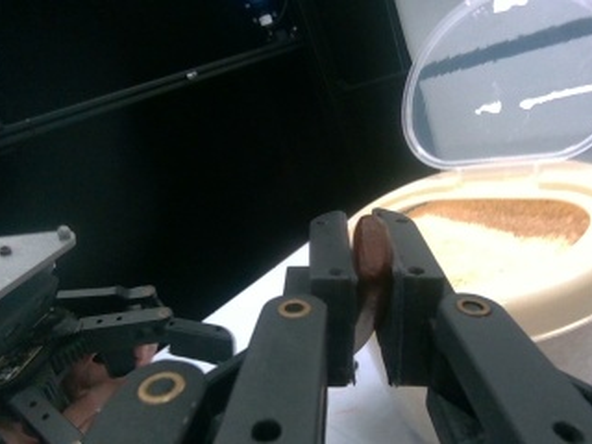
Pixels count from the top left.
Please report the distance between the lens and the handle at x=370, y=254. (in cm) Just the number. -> 9.2
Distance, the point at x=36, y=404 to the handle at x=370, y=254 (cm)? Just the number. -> 18.2
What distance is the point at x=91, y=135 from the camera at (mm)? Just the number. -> 1076
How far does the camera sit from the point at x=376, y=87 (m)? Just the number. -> 1.435
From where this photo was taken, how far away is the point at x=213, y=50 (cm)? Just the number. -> 129.0
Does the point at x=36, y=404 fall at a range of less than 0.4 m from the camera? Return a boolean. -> true
